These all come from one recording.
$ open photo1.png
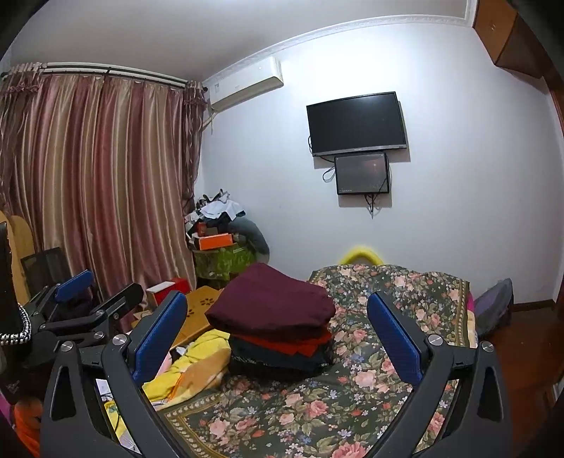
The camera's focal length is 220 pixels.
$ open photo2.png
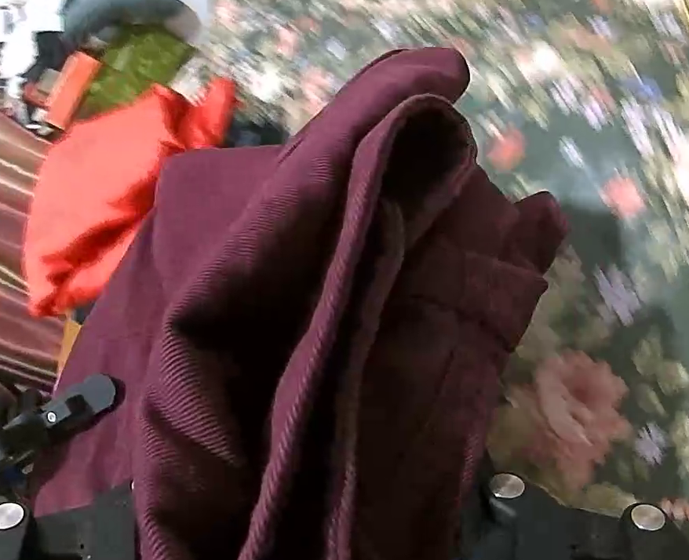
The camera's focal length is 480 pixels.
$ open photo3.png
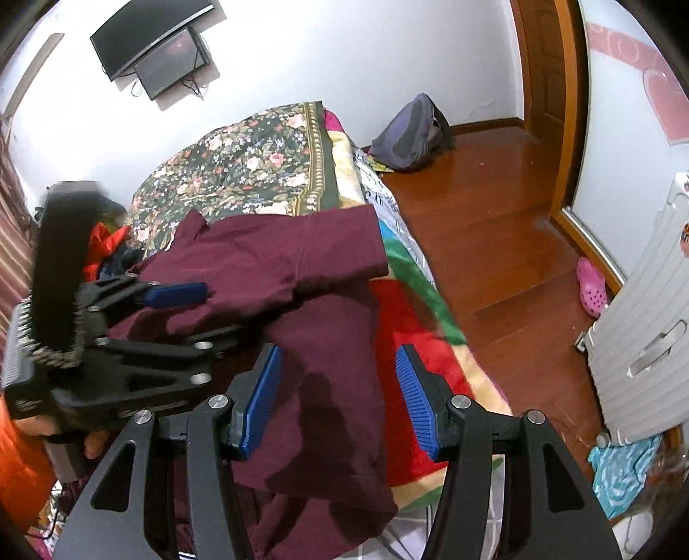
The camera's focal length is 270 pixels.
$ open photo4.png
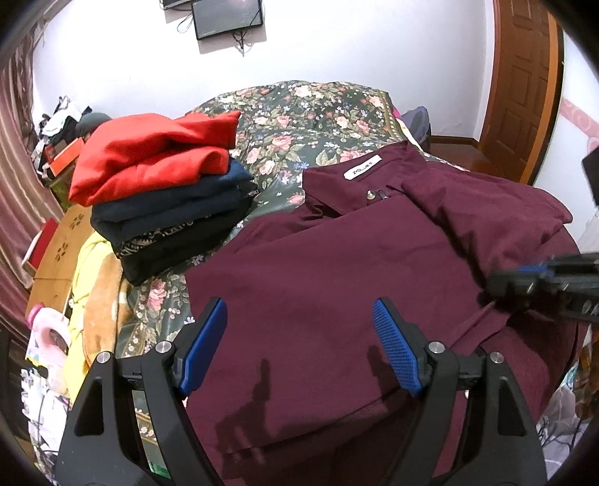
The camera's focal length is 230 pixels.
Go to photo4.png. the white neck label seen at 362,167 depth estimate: 0.33 meters
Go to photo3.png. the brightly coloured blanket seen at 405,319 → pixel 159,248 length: 0.47 meters
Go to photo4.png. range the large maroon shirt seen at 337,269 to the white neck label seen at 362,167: 0.18 meters
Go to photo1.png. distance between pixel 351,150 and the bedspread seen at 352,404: 1.48 meters
